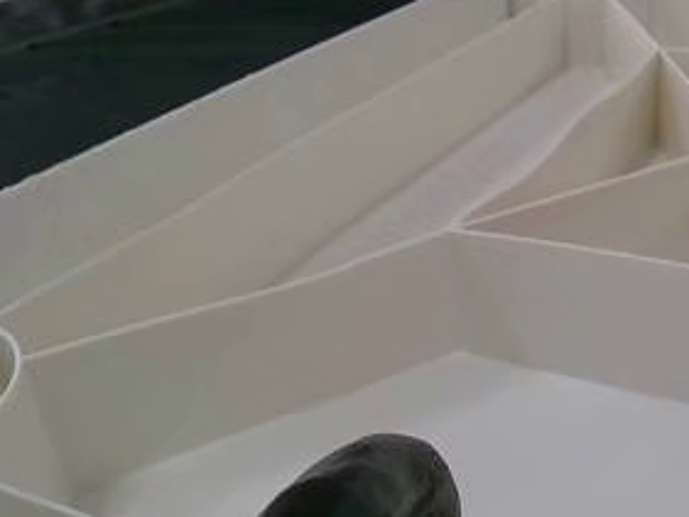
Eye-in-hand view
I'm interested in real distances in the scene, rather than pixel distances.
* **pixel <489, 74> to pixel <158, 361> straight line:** 8 inches
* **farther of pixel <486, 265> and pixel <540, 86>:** Pixel <540, 86>
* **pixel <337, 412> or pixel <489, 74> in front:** Pixel <337, 412>
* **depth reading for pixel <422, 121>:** 13 inches
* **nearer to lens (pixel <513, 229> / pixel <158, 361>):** Pixel <158, 361>
